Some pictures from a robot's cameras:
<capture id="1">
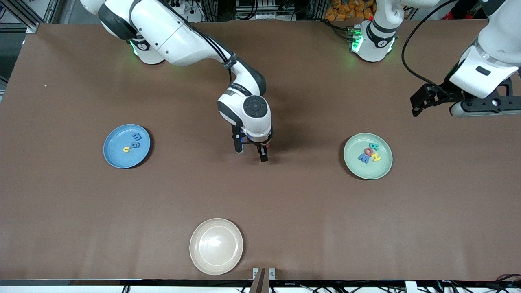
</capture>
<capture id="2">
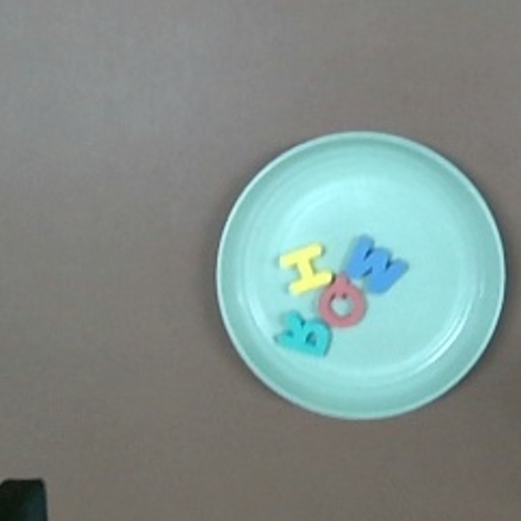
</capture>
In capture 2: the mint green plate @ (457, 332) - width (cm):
20
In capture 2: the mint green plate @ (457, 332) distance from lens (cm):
59
